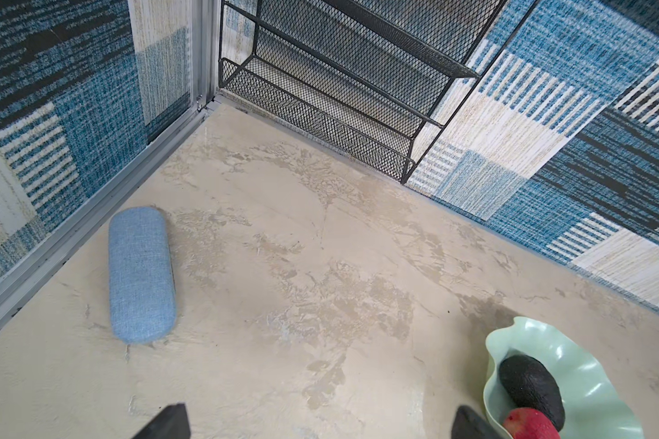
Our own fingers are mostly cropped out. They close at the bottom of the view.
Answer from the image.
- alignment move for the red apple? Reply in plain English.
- That's 0.249 meters right and 0.240 meters down.
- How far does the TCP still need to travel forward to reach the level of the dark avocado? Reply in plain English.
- That'd be 0.210 meters.
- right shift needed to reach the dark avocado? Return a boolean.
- true
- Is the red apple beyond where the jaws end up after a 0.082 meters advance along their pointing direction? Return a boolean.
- true
